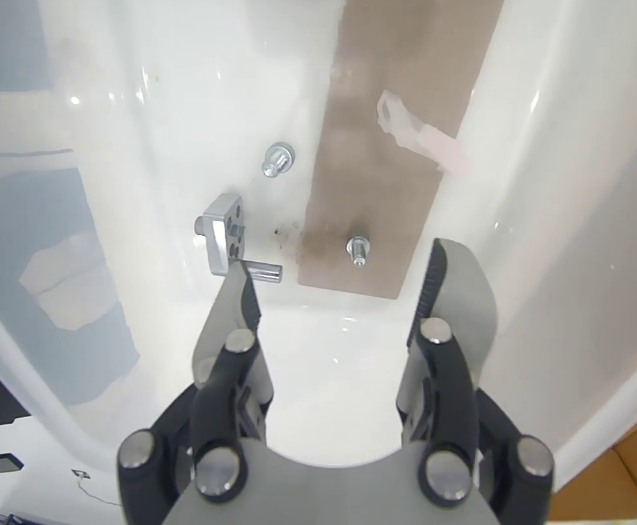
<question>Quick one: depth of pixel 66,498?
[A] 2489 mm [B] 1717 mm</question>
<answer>[A] 2489 mm</answer>
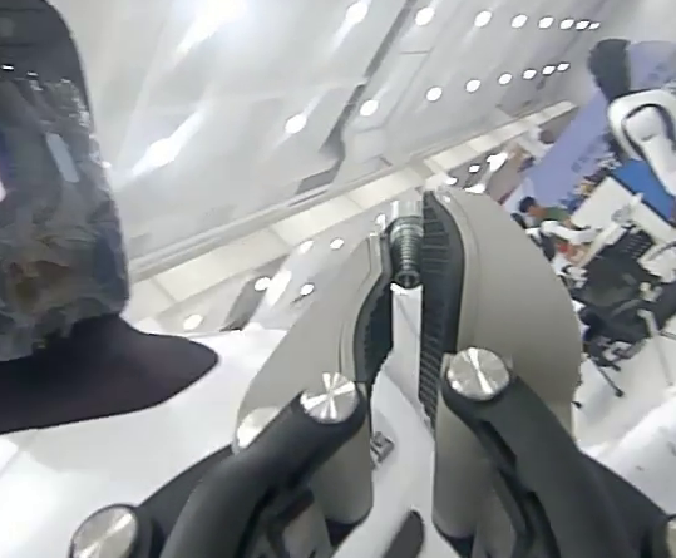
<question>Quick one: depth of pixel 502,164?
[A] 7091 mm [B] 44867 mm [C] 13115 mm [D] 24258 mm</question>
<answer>[A] 7091 mm</answer>
